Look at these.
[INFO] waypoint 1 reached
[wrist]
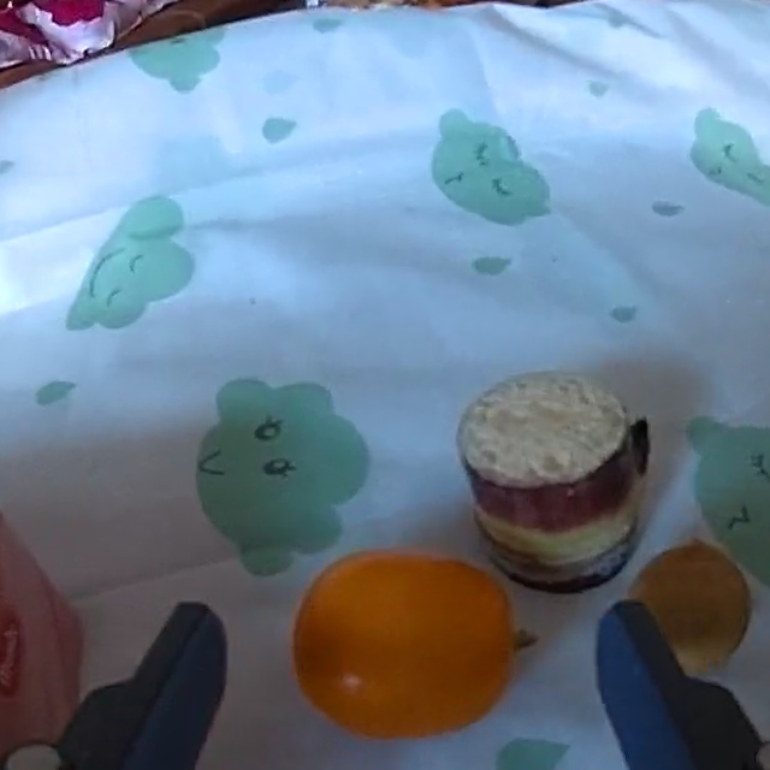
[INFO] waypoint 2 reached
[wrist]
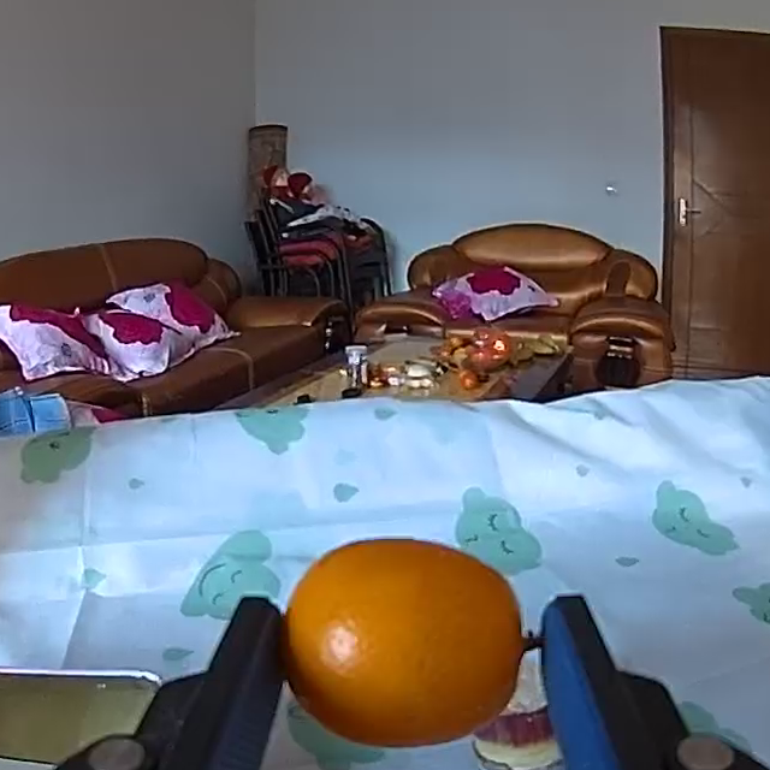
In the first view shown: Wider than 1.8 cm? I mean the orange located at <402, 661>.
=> yes
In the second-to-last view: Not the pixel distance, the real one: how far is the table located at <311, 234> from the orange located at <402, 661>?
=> ~18.6 cm
